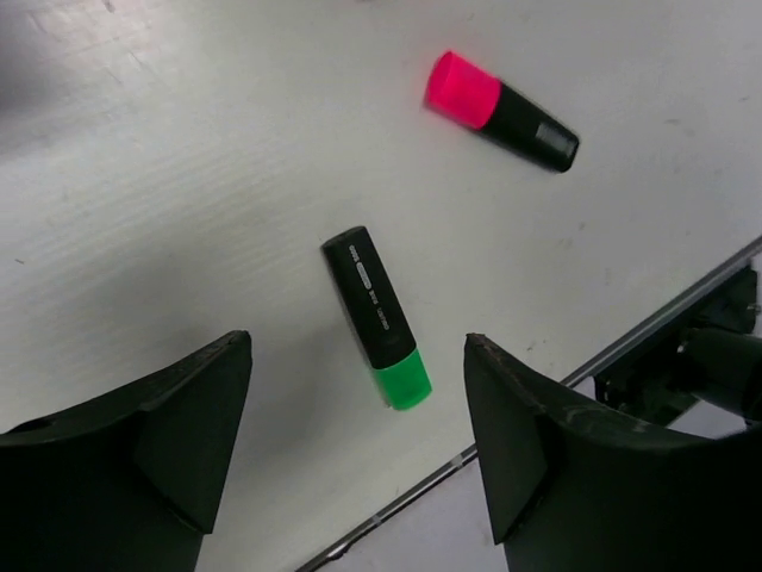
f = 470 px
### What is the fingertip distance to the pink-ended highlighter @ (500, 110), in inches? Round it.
Estimated at 6 inches.

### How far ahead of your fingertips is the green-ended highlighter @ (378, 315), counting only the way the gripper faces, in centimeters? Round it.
About 6 centimeters.

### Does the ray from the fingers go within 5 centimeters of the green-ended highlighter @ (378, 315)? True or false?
false

